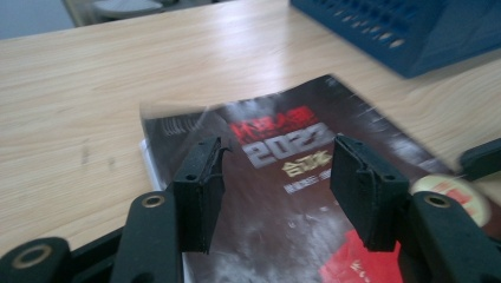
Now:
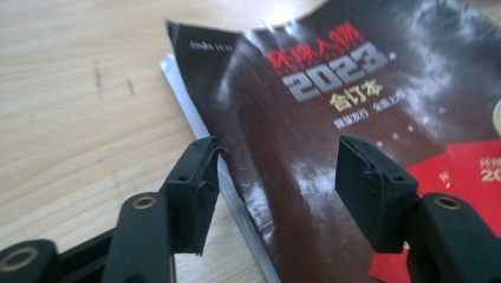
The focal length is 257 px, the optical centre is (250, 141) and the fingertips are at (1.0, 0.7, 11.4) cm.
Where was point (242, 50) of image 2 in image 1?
[210, 120]
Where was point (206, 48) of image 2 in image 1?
[174, 125]
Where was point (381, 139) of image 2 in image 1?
[326, 204]
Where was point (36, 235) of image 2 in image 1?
out of view
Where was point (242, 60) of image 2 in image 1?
[209, 129]
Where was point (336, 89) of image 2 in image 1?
[289, 157]
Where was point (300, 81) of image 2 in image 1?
[259, 149]
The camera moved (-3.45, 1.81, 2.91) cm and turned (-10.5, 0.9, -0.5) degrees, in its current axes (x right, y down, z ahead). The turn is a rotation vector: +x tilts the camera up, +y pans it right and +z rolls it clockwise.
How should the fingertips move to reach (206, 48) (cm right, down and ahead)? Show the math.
In image 1: (174, 125)
Lens distortion: small
Without the rotation = (174, 125) rotated by (10.5, -0.9, 0.5) degrees = (168, 76)
Shift in x = 168 - 206 = -38 px
Pixels from centre = 168 - 250 = -82 px
Depth = (focal length * move right - pixels from centre * move ahead) / shift = (257 * (-3.45) - (-82) * 2.91) / (-38) = (-886.65 - (-238.62)) / (-38) = -648.03 / (-38) = 17.1 cm
Right of the camera = (x - centre x) * depth / focal length = (206 - 250) * 17.1 / 257 = -2.9 cm
Down from the camera = (y - centre y) * depth / focal length = (48 - 141) * 17.1 / 257 = -6.2 cm
Offset = (right, down, depth) - fingertips = (-2.9, -6.2, 17.1) - (1.0, 0.7, 11.4) = (-3.9, -6.9, 5.7) cm
Between the fingers? no
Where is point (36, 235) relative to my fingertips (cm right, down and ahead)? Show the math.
In image 1: out of view, so can't triangulate
Depth by eye ~ 13.1 cm
Right of the camera ~ -11.1 cm
Down from the camera ~ 4.8 cm
Offset = (right, down, depth) - fingertips = (-11.1, 4.8, 13.1) - (1.0, 0.7, 11.4) = (-12.1, 4.1, 1.7) cm
Between the fingers? no
